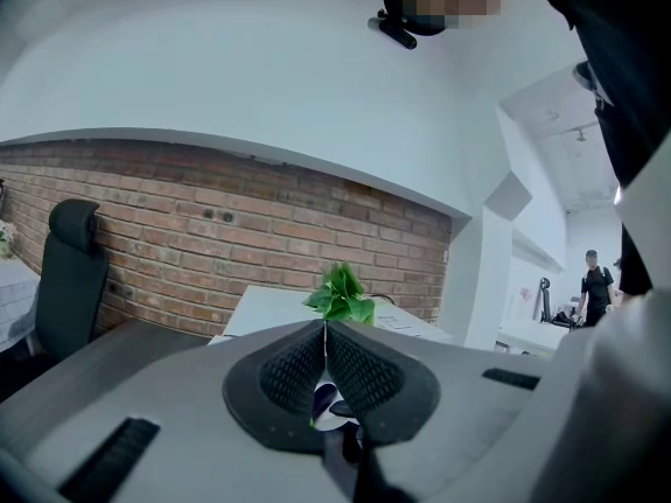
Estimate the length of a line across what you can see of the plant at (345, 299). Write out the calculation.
Actual size ≈ 12.6 cm
Opposite edges: (322, 281), (373, 321)
Size in the image = √((373 − 322)² + (321 − 281)²) = 65 px
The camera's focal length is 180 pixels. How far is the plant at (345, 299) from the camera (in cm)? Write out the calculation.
Depth = focal length × actual size / size in the image = 180 × 12.6 / 65 = 34.9 cm
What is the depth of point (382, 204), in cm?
74.4
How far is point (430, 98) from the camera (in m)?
0.698
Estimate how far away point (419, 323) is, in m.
0.355
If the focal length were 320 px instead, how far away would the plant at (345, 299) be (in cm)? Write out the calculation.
Depth = focal length × actual size / size in the image = 320 × 12.6 / 65 = 62.0 cm
